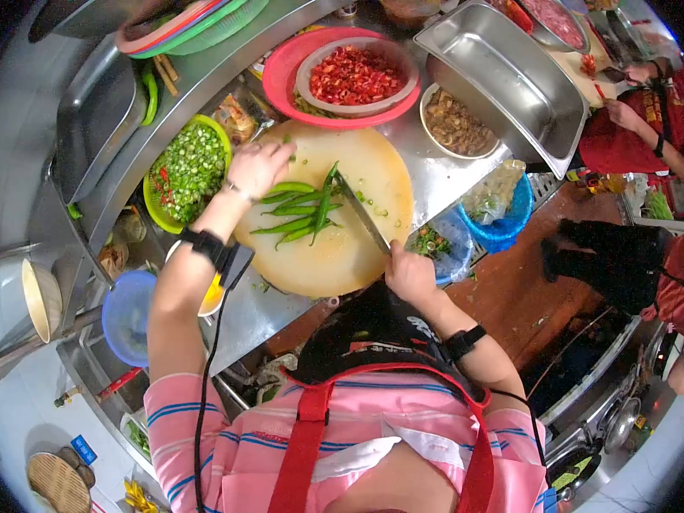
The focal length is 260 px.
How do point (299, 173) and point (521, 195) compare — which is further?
point (521, 195)

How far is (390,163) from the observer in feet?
1.549

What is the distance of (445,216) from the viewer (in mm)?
1026

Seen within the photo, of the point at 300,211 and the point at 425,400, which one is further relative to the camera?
the point at 300,211

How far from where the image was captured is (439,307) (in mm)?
388

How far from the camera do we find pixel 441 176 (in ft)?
1.624

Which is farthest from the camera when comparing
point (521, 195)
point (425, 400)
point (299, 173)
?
point (521, 195)

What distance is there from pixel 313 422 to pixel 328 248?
1.161 feet

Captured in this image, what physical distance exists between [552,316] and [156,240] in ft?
6.289

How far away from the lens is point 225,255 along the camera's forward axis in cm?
34.2

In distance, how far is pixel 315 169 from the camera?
19.13 inches

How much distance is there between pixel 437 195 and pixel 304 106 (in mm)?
318

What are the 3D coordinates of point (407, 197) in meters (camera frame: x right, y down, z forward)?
(0.125, -0.112, 0.483)

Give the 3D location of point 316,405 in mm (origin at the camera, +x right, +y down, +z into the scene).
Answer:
(-24, 139, 217)

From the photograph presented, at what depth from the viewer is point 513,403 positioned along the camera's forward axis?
24.9 cm

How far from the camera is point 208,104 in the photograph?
19.41 inches

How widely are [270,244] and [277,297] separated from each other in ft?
0.402

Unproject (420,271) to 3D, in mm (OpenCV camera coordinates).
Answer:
(127, 24, 412)

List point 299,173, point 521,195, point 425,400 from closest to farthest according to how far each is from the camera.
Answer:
1. point 425,400
2. point 299,173
3. point 521,195

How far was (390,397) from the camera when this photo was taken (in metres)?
0.236

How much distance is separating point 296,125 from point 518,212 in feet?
3.105

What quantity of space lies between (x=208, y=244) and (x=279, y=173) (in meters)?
0.149
